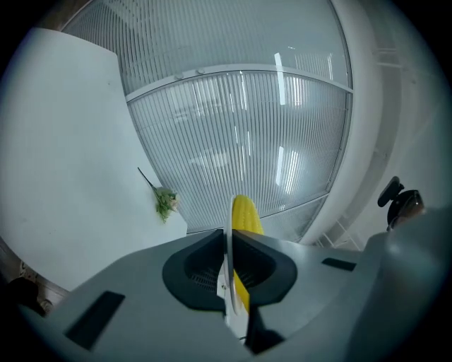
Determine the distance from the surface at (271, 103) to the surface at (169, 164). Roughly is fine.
66 centimeters
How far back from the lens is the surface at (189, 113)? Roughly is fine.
44 centimeters
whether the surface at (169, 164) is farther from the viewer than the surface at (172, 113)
yes
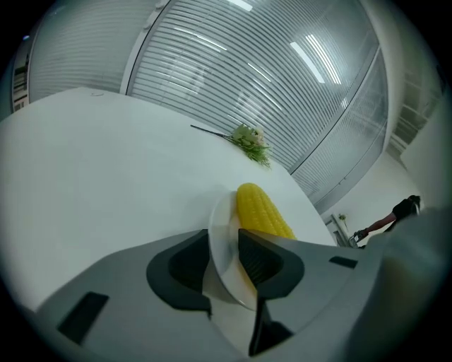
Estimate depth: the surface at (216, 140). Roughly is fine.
33 centimeters
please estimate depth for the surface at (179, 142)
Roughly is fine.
21 centimeters
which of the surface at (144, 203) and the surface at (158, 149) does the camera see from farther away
the surface at (158, 149)
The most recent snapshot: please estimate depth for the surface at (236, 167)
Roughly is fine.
27 centimeters
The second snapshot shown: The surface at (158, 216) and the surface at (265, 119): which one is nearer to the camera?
the surface at (158, 216)
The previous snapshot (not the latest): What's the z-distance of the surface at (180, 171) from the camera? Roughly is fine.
60 centimeters
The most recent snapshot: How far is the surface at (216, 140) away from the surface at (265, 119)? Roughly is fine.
31 centimeters
